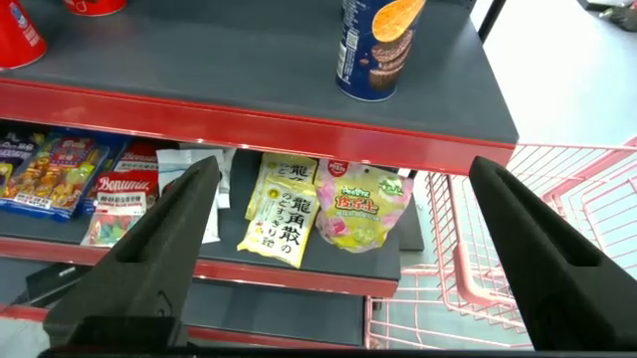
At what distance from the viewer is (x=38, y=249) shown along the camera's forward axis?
0.655 metres

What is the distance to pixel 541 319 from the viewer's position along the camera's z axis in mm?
85

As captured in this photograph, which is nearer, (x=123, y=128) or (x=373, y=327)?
(x=123, y=128)

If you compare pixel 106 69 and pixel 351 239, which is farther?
pixel 351 239

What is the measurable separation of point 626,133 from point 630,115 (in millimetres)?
208

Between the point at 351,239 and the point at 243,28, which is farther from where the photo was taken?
the point at 351,239

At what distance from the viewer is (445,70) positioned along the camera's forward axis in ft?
1.268

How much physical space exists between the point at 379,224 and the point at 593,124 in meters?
2.130

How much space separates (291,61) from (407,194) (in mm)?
319

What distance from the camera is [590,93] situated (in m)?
2.146

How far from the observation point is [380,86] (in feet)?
1.049

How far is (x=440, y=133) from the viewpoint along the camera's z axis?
12.68 inches

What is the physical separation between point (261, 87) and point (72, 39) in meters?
0.225

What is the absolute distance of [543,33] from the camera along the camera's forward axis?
2.494 m

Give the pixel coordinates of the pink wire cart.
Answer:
(470, 274)

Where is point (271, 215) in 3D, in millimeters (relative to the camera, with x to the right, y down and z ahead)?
(-96, 72, 693)

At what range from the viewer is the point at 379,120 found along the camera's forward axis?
1.047 feet

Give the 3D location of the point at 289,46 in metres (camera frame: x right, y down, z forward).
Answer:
(-0.033, -0.163, 0.389)
